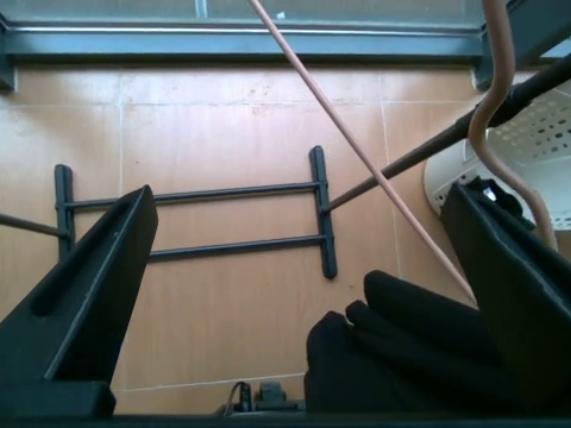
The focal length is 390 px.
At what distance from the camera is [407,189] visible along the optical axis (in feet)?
4.055

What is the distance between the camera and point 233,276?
3.630 ft

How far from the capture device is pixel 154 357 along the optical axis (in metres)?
1.043

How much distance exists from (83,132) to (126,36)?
0.301 m

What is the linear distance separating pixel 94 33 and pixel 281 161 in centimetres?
63.9

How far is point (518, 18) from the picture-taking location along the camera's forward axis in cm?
113.2

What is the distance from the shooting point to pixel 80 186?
1067 millimetres

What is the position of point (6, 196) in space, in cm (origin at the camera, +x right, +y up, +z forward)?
(-75.9, 4.7, 103.0)

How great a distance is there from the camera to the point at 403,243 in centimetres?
120.5

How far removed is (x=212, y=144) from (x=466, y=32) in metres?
0.919

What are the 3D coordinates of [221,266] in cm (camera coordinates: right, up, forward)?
(-18.1, -15.0, 110.4)

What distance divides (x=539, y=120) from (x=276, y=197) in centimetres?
76.9

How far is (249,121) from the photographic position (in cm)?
117.5

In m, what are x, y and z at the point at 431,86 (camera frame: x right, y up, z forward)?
(0.489, 0.430, 1.315)

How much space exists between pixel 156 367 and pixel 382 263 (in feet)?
2.336

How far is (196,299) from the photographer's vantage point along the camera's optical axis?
1082mm

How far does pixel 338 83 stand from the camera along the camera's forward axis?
125.6 cm

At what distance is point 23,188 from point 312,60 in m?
0.924
